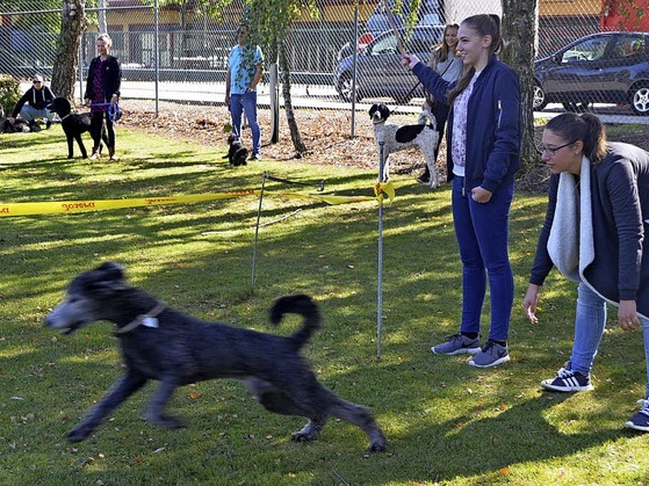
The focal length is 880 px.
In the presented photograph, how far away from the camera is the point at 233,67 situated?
13.5 metres

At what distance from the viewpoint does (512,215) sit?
9.68 m

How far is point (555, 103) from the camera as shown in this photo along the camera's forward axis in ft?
54.7

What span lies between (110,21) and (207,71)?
804 cm

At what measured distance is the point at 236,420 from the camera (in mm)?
4636

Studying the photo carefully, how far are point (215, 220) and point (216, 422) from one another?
17.5 feet

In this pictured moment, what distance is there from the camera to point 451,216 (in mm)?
9675

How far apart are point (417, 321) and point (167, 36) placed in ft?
53.8

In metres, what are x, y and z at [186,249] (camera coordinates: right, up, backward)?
(-1.33, -0.07, -8.45)

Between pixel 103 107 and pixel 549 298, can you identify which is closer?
pixel 549 298

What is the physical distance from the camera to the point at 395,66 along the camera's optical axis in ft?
54.7

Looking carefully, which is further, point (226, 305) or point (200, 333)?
point (226, 305)

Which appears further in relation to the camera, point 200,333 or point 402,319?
point 402,319

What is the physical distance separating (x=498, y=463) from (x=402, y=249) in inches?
169

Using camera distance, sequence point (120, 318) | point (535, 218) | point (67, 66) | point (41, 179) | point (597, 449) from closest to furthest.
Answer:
point (120, 318) < point (597, 449) < point (535, 218) < point (41, 179) < point (67, 66)

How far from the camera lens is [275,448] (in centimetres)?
431

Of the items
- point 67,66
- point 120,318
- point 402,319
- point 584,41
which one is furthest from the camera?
point 67,66

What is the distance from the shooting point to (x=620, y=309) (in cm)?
418

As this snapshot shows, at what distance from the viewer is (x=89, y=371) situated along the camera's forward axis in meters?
5.31

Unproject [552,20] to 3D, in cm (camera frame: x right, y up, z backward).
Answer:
(435, 426, -1684)

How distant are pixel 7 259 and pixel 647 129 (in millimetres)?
10217

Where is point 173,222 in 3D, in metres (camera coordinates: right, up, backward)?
(-1.67, 0.23, -9.74)

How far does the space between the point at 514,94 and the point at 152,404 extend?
2672 millimetres
